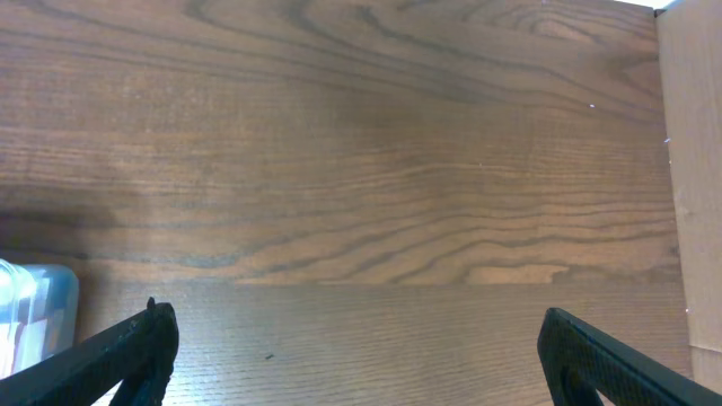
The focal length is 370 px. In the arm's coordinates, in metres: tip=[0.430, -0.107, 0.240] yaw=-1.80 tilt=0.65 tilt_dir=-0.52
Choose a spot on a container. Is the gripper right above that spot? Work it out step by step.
Container: pixel (38, 287)
Going straight down, the gripper lands at: (300, 289)
Gap right in the picture ≈ -0.178 m
Gap up in the picture ≈ 0.005 m
Picture right, in the arm's axes = (cos(yaw), sin(yaw)) = (cos(-1.80), sin(-1.80)) = (-0.227, -0.974)
Picture up, in the arm's axes = (-sin(yaw), cos(yaw)) = (0.974, -0.227)
Move = gap right × picture right + gap up × picture up = -0.178 × (-0.227, -0.974) + 0.005 × (0.974, -0.227) = (0.045, 0.172) m
New position = tip + move = (0.430, -0.107) + (0.045, 0.172) = (0.475, 0.065) m
Length of the move = √(0.045² + 0.172²) = 0.178 m
Lined up (within 0.02 m)? 0.178 ≥ 0.02, so no
